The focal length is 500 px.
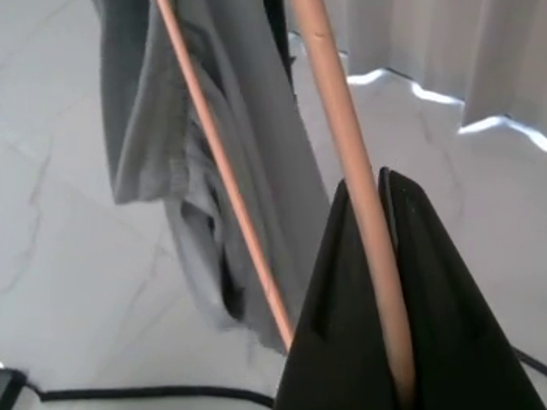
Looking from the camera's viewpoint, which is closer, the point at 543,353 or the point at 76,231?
the point at 543,353

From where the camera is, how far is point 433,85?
1.524m

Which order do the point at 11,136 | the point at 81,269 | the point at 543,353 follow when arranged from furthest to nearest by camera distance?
the point at 11,136, the point at 81,269, the point at 543,353

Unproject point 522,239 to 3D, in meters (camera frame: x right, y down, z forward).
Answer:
(0.637, 0.088, 1.210)

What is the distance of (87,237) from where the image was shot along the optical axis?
1367 millimetres

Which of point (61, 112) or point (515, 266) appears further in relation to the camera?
point (61, 112)

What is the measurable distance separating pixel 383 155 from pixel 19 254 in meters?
1.010

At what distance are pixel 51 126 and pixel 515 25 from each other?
1.402 metres

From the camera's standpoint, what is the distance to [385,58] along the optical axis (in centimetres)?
159.8

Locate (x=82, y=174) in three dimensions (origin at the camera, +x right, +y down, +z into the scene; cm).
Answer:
(-54.6, -9.0, 151.1)

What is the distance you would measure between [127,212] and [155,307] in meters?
0.310

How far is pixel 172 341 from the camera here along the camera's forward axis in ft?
3.782

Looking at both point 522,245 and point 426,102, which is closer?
point 522,245

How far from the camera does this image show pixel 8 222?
1434 mm

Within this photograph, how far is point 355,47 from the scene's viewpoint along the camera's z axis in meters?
1.564

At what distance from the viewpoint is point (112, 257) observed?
4.309ft

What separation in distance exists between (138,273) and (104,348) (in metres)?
0.195

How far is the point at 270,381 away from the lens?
3.505 ft

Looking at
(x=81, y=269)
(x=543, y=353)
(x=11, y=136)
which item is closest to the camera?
(x=543, y=353)

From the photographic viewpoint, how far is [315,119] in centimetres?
154.4

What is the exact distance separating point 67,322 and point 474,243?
3.291 ft

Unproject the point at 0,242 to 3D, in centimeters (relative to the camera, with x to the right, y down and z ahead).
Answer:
(-71.2, 9.8, 139.6)

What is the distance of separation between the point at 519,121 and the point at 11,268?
4.763 feet
